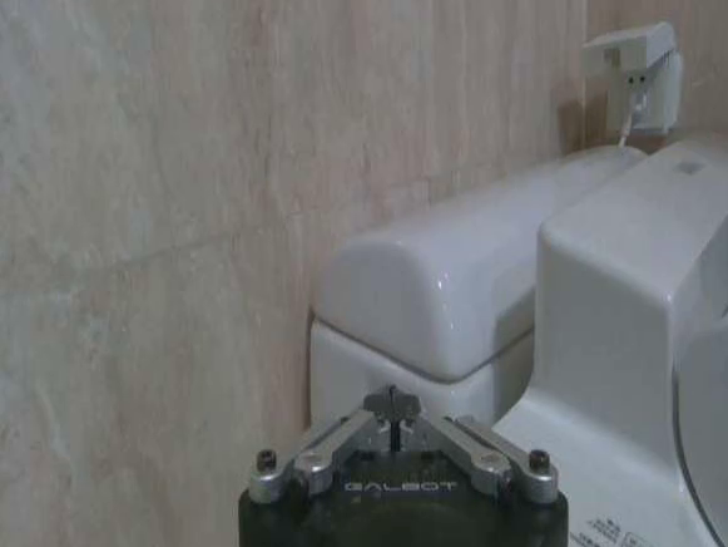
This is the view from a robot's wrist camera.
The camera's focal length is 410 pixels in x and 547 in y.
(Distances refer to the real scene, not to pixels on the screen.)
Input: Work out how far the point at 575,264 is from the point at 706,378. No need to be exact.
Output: approx. 6 centimeters
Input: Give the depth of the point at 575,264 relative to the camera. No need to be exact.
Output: approx. 20 centimeters
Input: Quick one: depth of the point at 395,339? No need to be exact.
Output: approx. 27 centimeters
